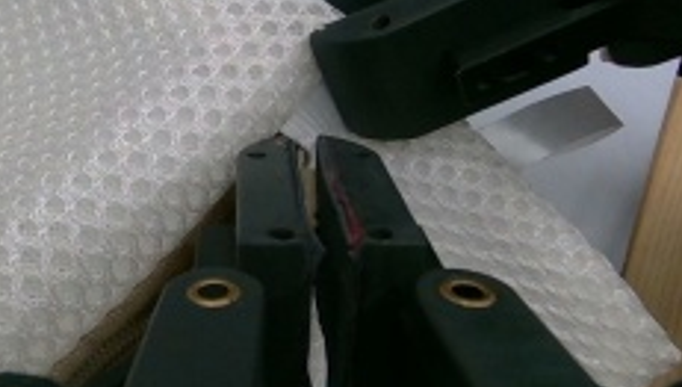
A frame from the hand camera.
the spot at [48, 355] camera range - 8.2 cm
the spot at [512, 267] camera range - 11.9 cm
the spot at [580, 258] camera range - 12.1 cm
the spot at [400, 255] camera range - 7.6 cm
the spot at [435, 355] camera range - 6.5 cm
